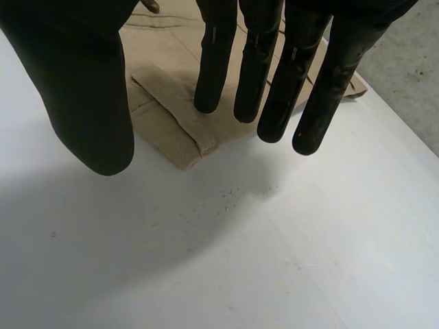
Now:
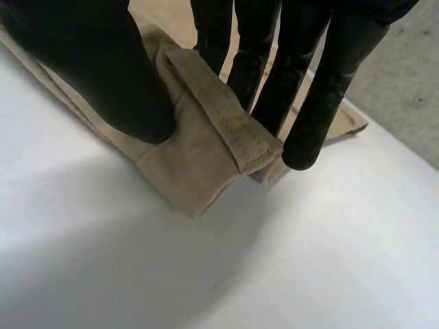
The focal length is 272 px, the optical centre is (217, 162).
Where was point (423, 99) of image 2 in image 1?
[424, 73]
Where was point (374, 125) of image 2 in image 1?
[372, 92]
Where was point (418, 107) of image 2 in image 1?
[417, 80]
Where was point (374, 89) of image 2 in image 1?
[379, 58]
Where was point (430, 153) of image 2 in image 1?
[420, 125]
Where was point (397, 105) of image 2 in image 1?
[398, 76]
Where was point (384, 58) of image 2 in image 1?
[394, 27]
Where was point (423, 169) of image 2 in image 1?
[410, 139]
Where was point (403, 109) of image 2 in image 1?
[403, 81]
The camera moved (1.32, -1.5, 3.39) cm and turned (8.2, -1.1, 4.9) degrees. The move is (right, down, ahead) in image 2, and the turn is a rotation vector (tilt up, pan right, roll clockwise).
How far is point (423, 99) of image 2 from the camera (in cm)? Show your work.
Match in image 1: (424, 73)
Lens distortion: small
Corrected for the turn = (424, 73) rotated by (-8.2, 1.1, -4.9) degrees = (417, 97)
Disparity in x = 417 - 423 = -6 px, too small to triangulate
Depth ≈ 49.8 cm
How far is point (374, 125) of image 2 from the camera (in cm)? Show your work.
Match in image 1: (372, 92)
Lens distortion: small
Corrected for the turn = (372, 92) rotated by (-8.2, 1.1, -4.9) degrees = (369, 119)
Disparity in y = 119 - 125 = -6 px, too small to triangulate
Depth ≈ 52.3 cm
